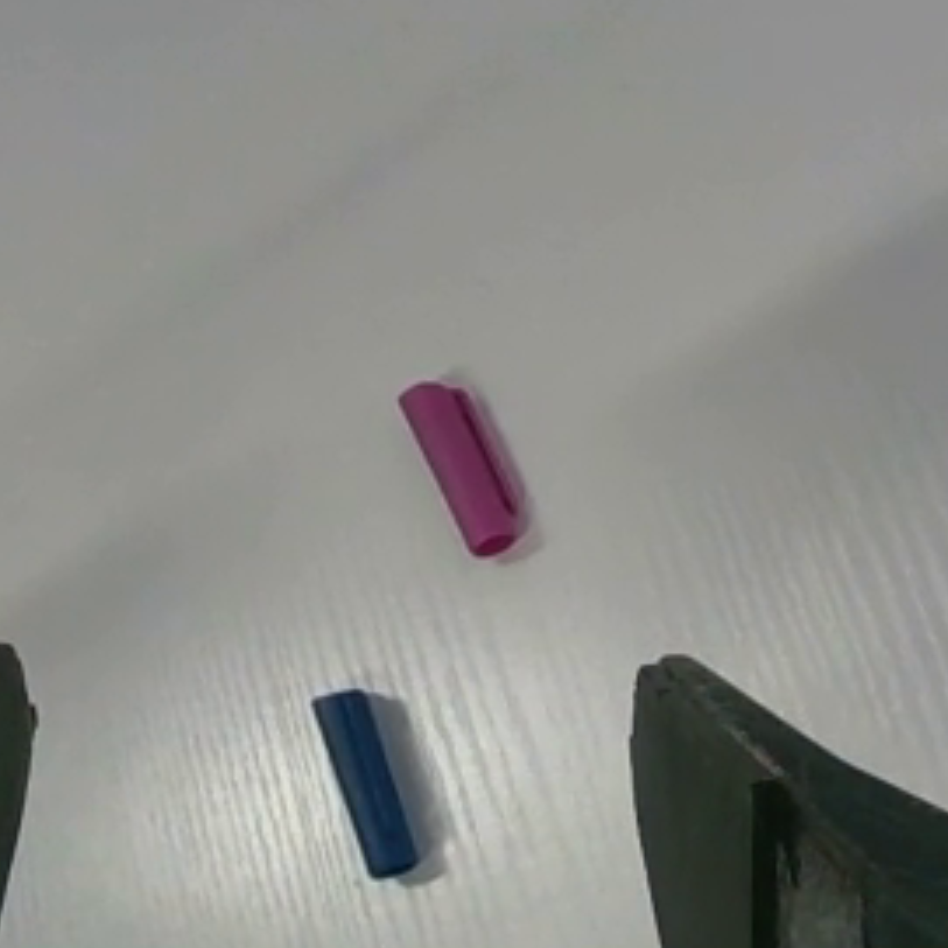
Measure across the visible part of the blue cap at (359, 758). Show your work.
Actual size ≈ 3.9 cm
Edge pixels: (338, 695), (397, 871)
Size in the image = √((397 − 338)² + (871 − 695)²) = 186 px
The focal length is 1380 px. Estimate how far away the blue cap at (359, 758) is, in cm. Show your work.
Depth = focal length × actual size ÷ size in the image = 1380 × 3.9 ÷ 186 = 28.9 cm
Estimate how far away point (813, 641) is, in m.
0.257
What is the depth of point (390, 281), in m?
0.329
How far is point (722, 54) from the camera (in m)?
0.300
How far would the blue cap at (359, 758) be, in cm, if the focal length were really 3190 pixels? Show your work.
Depth = focal length × actual size ÷ size in the image = 3190 × 3.9 ÷ 186 = 66.9 cm
